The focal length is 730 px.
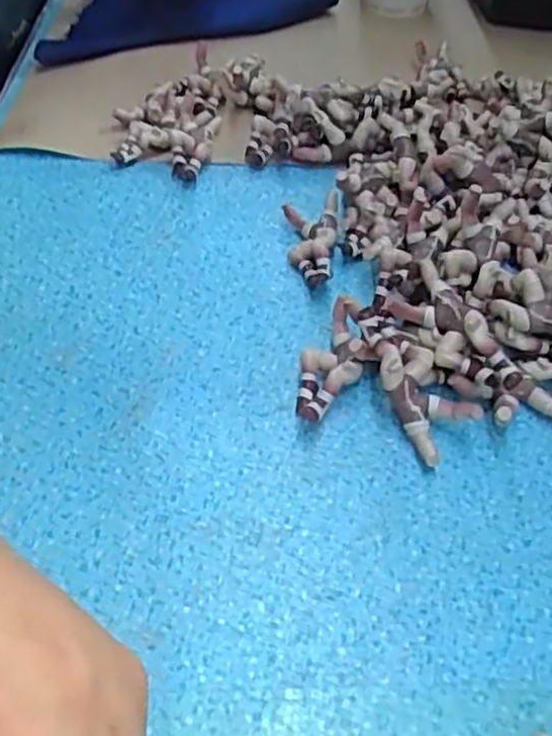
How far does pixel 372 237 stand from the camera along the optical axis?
357 mm

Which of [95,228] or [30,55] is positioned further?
[30,55]

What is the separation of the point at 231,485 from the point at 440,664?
0.308 feet

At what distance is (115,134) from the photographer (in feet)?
1.432

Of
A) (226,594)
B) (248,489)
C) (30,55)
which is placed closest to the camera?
(226,594)

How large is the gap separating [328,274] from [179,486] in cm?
12.6

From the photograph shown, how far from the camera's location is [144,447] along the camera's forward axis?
0.284m

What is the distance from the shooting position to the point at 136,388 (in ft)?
0.995

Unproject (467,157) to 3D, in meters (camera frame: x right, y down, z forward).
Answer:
(0.097, -0.107, 0.365)

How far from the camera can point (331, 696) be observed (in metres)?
0.227

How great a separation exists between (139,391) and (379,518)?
109mm

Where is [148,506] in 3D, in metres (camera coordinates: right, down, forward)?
(-0.046, 0.050, 0.269)

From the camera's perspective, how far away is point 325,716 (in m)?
0.223

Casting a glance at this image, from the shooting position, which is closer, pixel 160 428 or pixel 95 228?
pixel 160 428

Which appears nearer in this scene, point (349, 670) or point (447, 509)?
point (349, 670)

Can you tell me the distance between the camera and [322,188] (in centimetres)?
39.8

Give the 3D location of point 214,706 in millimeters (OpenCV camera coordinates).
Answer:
(-18, 100, 224)

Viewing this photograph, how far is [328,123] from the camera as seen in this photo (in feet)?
1.351

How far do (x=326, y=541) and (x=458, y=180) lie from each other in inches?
8.26

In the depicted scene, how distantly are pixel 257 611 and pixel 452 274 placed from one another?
0.157 meters

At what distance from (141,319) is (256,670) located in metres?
0.162

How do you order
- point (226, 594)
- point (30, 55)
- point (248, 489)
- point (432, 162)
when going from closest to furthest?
1. point (226, 594)
2. point (248, 489)
3. point (432, 162)
4. point (30, 55)

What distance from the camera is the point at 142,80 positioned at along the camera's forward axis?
1.518 feet
